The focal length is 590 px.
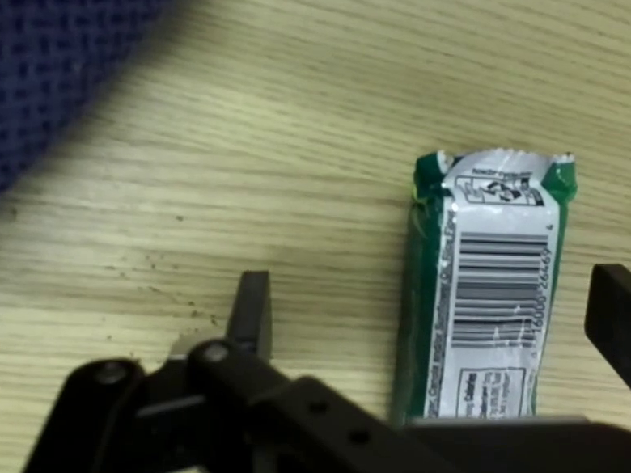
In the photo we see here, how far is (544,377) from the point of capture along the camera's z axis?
198mm

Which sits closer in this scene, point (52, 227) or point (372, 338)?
point (52, 227)

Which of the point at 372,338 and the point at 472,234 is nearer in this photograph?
the point at 472,234

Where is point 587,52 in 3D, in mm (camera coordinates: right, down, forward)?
(83, -56, 178)

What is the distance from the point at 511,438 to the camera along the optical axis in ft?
0.300

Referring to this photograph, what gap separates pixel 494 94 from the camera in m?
0.176

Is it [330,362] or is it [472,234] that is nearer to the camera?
[472,234]

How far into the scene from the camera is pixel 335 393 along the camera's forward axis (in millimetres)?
92

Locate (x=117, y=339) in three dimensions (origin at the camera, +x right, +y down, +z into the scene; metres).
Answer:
(-0.057, 0.030, 0.170)

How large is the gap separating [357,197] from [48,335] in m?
0.096

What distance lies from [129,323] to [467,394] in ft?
0.319

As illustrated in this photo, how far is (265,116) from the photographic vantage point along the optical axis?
6.48 inches

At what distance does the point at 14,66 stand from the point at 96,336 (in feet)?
0.285

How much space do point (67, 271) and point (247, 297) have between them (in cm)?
5.8

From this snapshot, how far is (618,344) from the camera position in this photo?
143mm

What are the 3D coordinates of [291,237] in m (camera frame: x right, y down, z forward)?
(-0.007, 0.000, 0.173)

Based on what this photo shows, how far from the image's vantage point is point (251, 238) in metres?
0.171

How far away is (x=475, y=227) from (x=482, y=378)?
0.139 ft

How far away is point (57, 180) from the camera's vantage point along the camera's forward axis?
158mm

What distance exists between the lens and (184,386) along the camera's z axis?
0.366 feet

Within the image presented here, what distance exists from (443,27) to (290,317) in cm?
9.6
